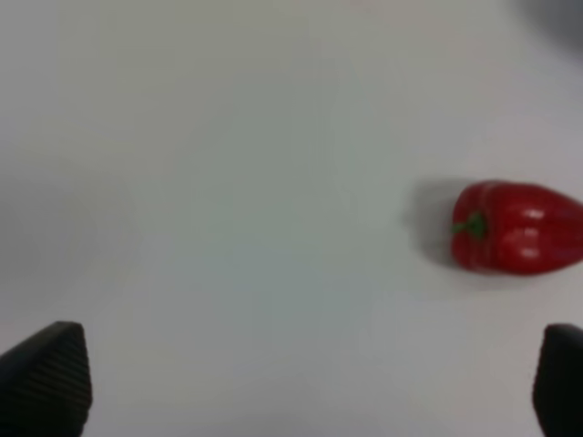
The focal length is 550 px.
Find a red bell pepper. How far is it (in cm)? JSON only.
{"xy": [515, 228], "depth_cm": 38.2}
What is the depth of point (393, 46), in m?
0.47
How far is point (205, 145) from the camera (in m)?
0.47
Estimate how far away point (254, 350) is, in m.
0.45
